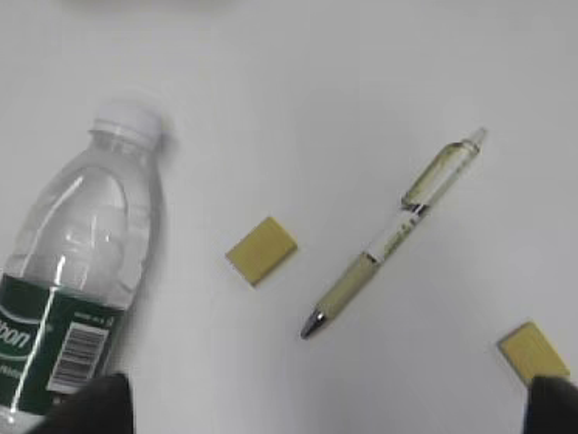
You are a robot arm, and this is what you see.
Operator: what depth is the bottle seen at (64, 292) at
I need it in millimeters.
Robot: 344 millimeters
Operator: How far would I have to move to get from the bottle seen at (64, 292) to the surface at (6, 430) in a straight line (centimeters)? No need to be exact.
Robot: 6 centimeters
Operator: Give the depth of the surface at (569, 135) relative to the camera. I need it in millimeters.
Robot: 413 millimeters
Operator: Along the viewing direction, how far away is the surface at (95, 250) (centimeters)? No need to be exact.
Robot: 36 centimeters
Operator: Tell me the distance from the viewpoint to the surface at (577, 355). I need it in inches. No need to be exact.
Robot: 16 inches
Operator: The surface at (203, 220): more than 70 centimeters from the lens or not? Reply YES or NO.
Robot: NO
